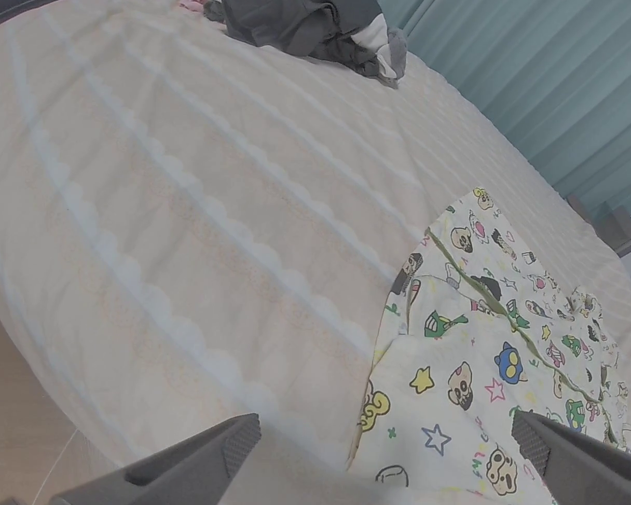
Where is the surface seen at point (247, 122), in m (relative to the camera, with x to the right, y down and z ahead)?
(-0.079, -0.142, 0.290)

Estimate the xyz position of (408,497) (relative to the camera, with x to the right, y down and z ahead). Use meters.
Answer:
(0.054, 0.168, 0.131)

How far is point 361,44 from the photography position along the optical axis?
1.645ft

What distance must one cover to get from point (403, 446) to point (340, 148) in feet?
1.04

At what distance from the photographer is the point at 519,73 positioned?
1.01 meters

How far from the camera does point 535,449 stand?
5.1 centimetres

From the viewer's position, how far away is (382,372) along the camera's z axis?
17.4 centimetres

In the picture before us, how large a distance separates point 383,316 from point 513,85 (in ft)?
5.26

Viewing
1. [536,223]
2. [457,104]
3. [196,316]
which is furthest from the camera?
[457,104]

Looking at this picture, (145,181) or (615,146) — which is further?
(615,146)

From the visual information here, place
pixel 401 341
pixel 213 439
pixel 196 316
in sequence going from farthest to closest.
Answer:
pixel 401 341 → pixel 196 316 → pixel 213 439

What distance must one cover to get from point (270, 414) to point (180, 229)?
5.44 inches

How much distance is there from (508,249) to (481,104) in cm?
132.9

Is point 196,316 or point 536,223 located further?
point 536,223

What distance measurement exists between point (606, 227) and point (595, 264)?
918 millimetres

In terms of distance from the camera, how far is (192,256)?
0.605 feet

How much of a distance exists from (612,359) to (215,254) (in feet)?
2.40

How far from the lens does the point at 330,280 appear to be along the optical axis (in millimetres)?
214

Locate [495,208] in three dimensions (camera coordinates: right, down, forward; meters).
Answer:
(0.317, -0.089, 0.411)

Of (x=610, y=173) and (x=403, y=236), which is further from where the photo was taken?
(x=610, y=173)

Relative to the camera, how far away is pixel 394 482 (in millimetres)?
135

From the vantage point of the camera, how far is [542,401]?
0.678 ft

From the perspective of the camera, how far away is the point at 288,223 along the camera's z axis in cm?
23.2
